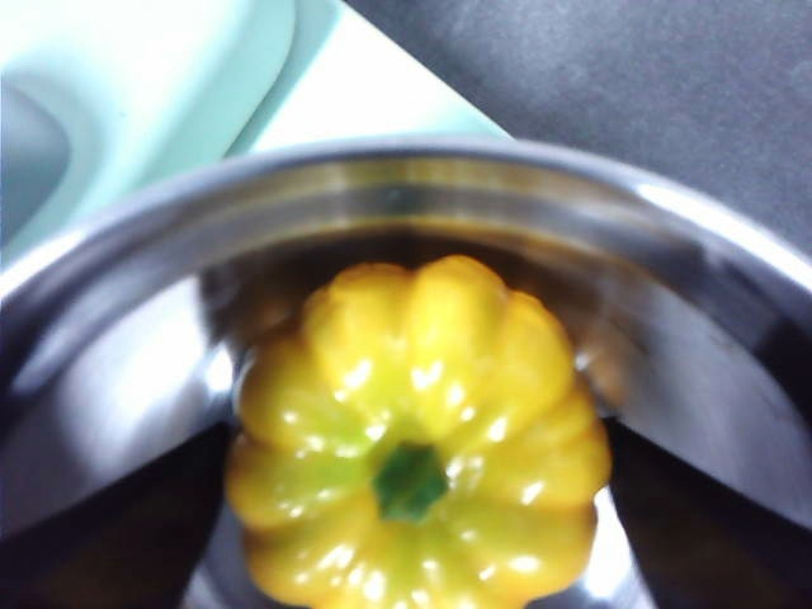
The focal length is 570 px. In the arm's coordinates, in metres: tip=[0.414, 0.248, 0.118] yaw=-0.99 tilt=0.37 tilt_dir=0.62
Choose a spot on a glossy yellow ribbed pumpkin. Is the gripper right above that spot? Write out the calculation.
Glossy yellow ribbed pumpkin: pixel (418, 496)
Where the gripper would land: (420, 439)
Offset right in the picture: about 0.000 m
Offset up in the picture: about 0.000 m
Picture right, in the arm's axes = (cos(yaw), sin(yaw)) = (cos(-0.99), sin(-0.99)) = (0.549, -0.836)
Picture up, in the arm's axes = (-sin(yaw), cos(yaw)) = (0.836, 0.549)
Move = offset right * picture right + offset up * picture up = 0.000 * (0.549, -0.836) + 0.000 * (0.836, 0.549) = (0.000, 0.000) m
Target = tip + move = (0.414, 0.248) + (0.000, 0.000) = (0.414, 0.248) m
Distance to move = sqrt(0.000^2 + 0.000^2) = 0.000 m
Lined up (within 0.02 m)? 0.000 < 0.02, so yes
